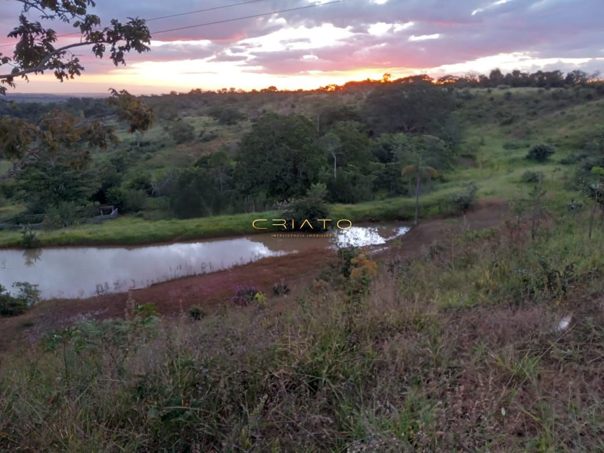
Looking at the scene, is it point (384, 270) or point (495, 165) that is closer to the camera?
point (384, 270)

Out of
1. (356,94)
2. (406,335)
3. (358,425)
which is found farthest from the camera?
(356,94)

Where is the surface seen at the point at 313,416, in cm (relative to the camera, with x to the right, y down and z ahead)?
(5, 82, 205)

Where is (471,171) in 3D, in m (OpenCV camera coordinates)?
(9.19, -2.97, 25.59)

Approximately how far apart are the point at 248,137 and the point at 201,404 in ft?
69.0

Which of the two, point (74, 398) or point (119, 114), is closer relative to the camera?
point (74, 398)

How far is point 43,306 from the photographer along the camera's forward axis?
11250mm

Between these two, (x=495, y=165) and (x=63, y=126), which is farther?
(x=495, y=165)

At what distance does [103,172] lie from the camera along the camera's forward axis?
24.8 metres

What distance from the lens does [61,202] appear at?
21.9 metres

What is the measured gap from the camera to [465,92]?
142 ft

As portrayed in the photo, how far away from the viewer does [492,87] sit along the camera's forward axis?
4956 centimetres

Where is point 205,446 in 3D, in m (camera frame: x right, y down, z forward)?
(-0.42, 0.96, 2.06)

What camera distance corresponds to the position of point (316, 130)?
23.9m

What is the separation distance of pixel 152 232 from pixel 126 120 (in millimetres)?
13323

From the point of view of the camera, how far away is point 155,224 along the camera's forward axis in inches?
765

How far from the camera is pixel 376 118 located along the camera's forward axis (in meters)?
34.7

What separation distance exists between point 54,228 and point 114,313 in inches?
430

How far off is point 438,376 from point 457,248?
4.39 m

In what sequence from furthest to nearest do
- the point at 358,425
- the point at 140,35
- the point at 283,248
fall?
the point at 283,248
the point at 140,35
the point at 358,425

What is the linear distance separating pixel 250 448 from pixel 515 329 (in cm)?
173

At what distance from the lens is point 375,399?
2.16m

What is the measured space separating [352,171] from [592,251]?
19.1m
